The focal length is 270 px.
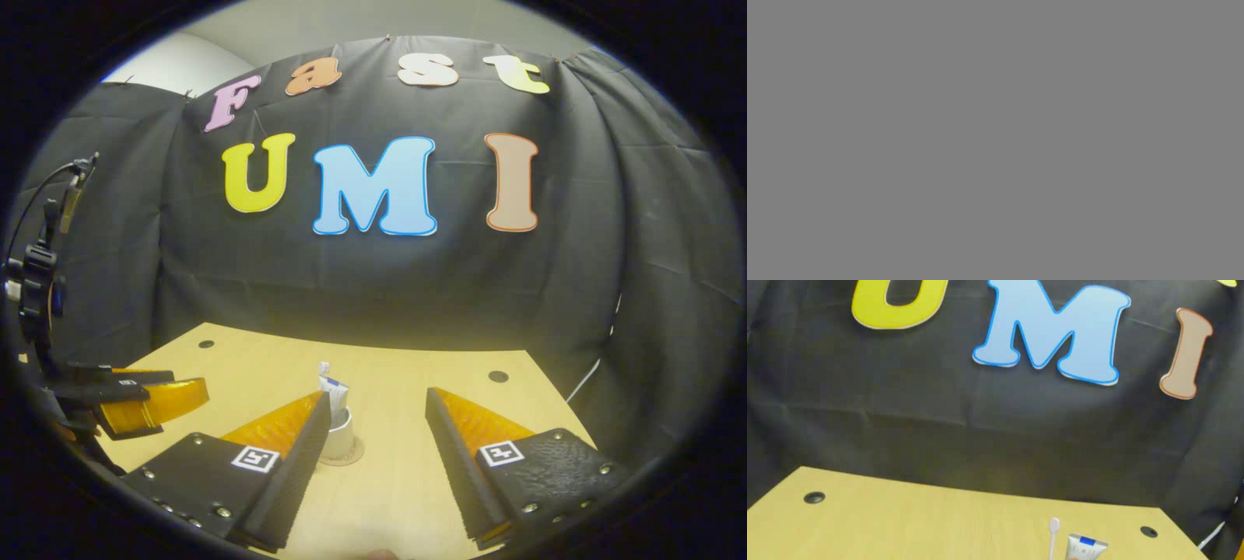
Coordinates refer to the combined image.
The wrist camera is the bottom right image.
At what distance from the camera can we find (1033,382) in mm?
696

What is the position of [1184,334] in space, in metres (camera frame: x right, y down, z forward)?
(0.548, -0.335, 0.620)

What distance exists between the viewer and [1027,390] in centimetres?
69.9

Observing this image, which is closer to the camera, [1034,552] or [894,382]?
[1034,552]

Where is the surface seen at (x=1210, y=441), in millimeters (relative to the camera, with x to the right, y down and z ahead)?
(754, 35, 719)

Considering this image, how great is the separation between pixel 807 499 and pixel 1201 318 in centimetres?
124.1

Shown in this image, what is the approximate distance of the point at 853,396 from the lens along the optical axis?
68.3cm

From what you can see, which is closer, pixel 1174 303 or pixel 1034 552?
pixel 1034 552

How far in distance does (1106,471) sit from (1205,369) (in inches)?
20.96

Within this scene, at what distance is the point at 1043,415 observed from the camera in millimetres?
706

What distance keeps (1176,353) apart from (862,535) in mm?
962

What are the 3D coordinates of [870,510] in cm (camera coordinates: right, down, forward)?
(-28.7, 21.6, 52.0)

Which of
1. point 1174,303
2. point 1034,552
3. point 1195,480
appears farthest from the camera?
point 1195,480

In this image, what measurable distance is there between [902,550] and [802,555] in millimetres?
202

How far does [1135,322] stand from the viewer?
64.4cm

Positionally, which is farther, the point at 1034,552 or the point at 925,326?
the point at 925,326

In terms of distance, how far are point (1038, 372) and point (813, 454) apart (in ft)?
2.382

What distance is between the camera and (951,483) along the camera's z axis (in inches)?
28.40

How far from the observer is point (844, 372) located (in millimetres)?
672

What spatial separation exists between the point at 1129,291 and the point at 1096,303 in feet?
0.381

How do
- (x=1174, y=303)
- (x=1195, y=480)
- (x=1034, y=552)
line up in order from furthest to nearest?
(x=1195, y=480) > (x=1174, y=303) > (x=1034, y=552)

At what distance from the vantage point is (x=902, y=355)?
0.677 metres

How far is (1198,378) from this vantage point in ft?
2.218
